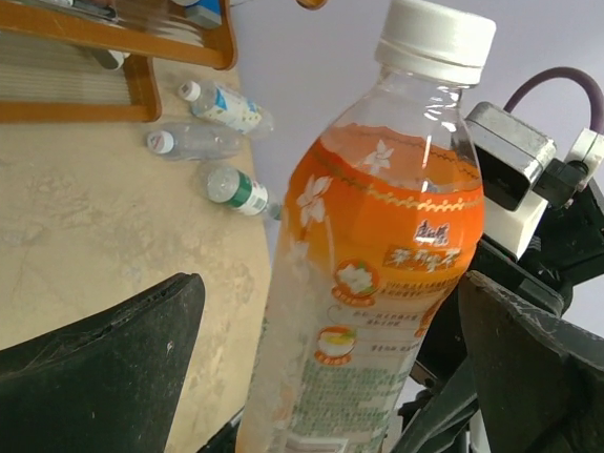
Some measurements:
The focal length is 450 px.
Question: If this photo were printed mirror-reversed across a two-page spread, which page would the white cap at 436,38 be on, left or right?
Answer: left

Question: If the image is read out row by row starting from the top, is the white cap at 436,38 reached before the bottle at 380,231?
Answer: yes

